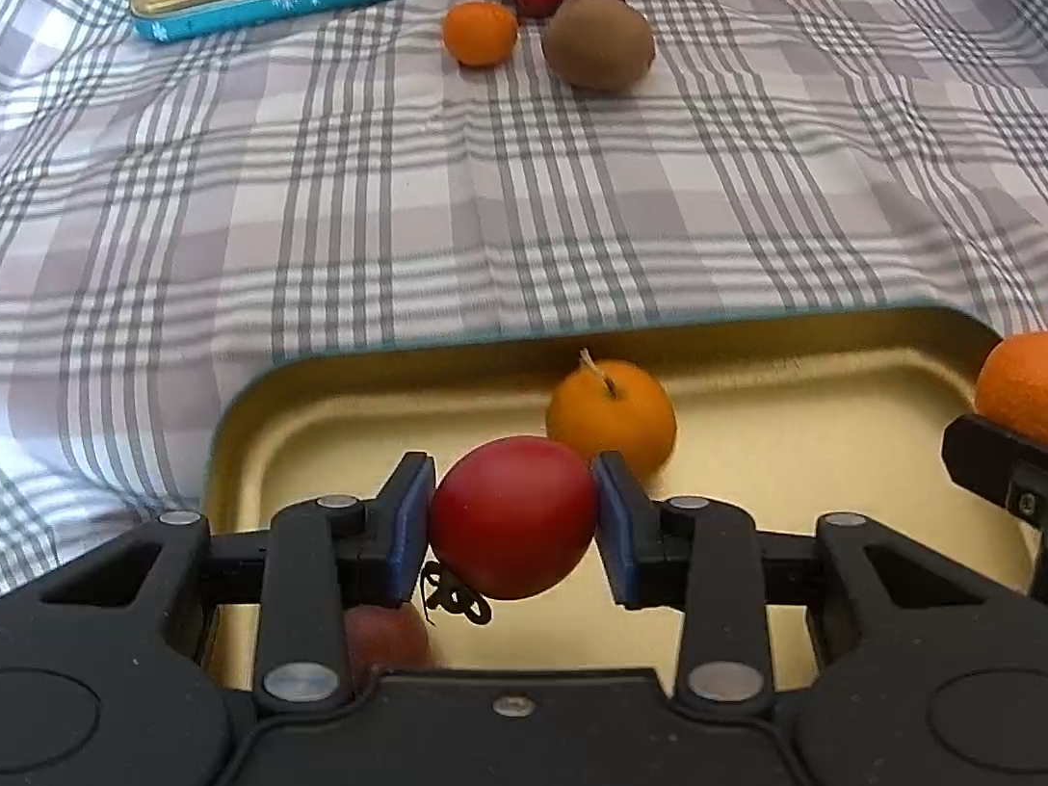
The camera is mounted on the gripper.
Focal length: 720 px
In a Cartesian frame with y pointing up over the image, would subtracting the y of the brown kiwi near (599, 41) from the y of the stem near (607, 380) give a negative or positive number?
negative
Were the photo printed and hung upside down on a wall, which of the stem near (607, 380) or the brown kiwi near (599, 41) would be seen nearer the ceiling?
the stem
